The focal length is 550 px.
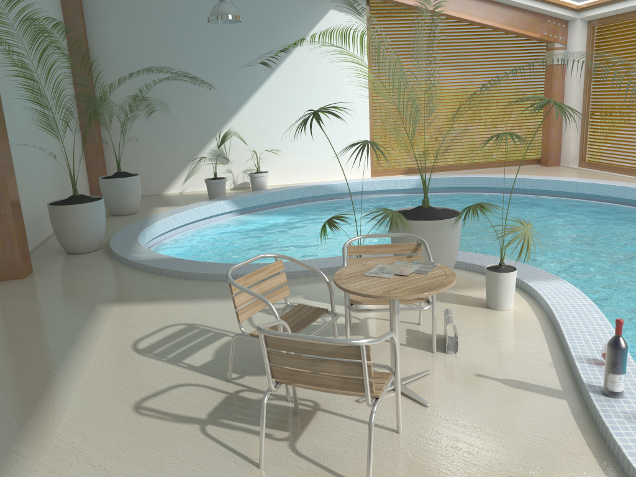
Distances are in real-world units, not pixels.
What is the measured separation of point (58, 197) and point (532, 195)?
8.32 metres

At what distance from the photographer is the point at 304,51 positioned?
1106 centimetres

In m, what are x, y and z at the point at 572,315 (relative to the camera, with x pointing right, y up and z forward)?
(1.89, -0.57, 4.08)

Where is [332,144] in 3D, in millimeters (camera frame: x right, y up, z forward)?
(308, 1983, 11609)

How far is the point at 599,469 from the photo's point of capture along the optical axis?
255 cm

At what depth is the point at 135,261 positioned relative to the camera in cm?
615

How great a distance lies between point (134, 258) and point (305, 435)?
397cm

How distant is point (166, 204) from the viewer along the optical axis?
1007 cm

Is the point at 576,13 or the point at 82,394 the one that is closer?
the point at 82,394

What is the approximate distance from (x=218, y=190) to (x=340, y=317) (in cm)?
639

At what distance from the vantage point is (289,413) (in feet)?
10.3

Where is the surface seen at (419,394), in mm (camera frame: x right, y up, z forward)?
(604, -925, 3274)

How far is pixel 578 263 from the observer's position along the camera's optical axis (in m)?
6.34

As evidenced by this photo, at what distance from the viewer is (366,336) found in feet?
13.4

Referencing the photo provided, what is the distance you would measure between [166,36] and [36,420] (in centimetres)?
893

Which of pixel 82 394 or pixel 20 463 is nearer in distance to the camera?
pixel 20 463

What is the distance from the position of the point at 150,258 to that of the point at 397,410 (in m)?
4.15

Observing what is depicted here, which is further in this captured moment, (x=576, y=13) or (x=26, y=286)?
(x=576, y=13)

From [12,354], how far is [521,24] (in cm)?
1113

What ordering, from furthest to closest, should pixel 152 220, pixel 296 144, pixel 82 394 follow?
1. pixel 296 144
2. pixel 152 220
3. pixel 82 394

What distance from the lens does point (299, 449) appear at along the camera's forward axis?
9.21 feet

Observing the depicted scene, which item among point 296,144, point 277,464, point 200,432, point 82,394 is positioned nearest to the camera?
point 277,464

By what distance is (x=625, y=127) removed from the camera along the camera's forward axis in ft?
35.8
